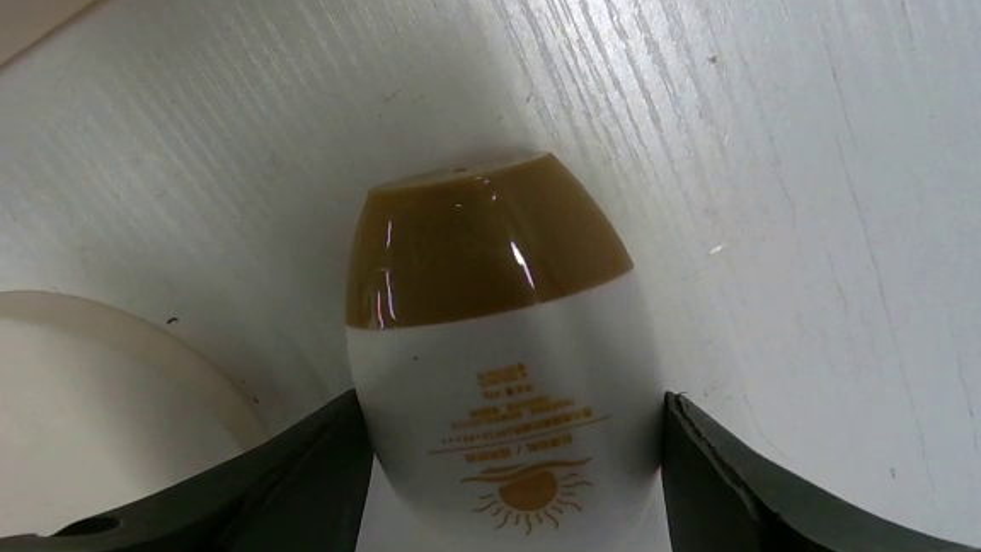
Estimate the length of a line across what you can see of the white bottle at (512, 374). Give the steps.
Actual span ≈ 6.0 cm
Endpoints: (362, 404), (653, 346)
Span in the image = √((653 − 362)² + (404 − 346)²) = 297 px
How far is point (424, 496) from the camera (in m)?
0.133
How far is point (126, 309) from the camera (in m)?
0.137
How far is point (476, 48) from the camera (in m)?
0.125
